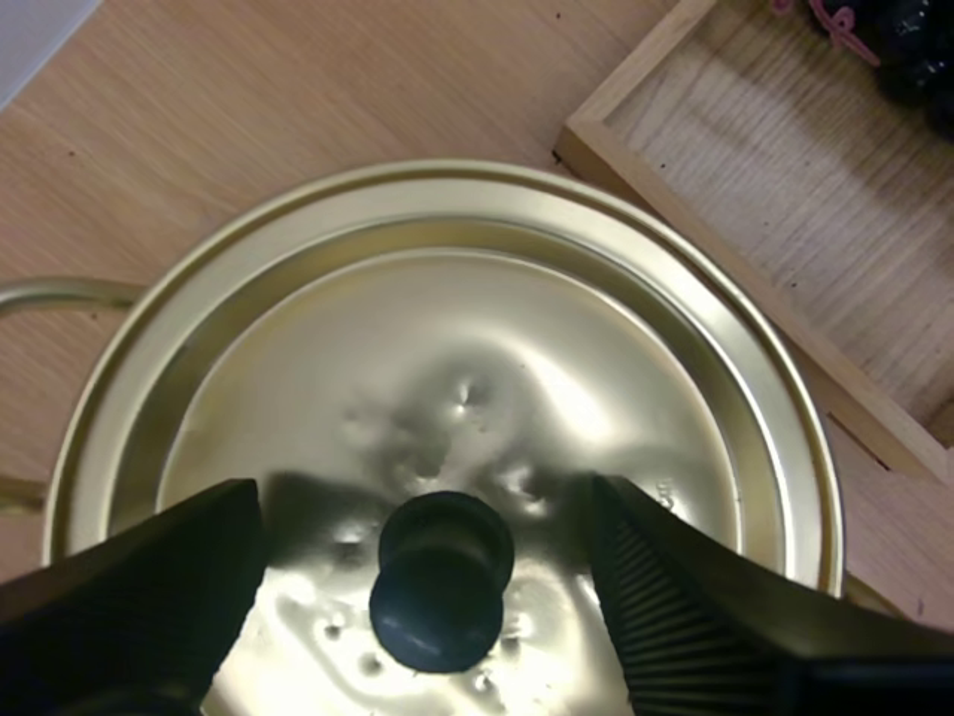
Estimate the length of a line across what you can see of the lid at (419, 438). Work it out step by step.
Actual size ≈ 16.1 cm
Edges: (67, 438), (823, 438)
Size in the image = 823 - 67 = 756 px
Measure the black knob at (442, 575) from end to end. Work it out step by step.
Actual size ≈ 3.4 cm
Edges: (426, 671), (456, 492)
Size in the image = √((456 - 426)² + (671 - 492)²) = 181 px
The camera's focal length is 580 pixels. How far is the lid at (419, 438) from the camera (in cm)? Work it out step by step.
Depth = focal length · actual size / size in the image = 580 · 16.1 / 756 = 12.4 cm
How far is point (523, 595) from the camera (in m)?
0.121
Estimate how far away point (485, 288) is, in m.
0.126
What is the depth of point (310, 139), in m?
0.195
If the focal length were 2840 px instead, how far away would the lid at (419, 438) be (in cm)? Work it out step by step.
Depth = focal length · actual size / size in the image = 2840 · 16.1 / 756 = 60.5 cm
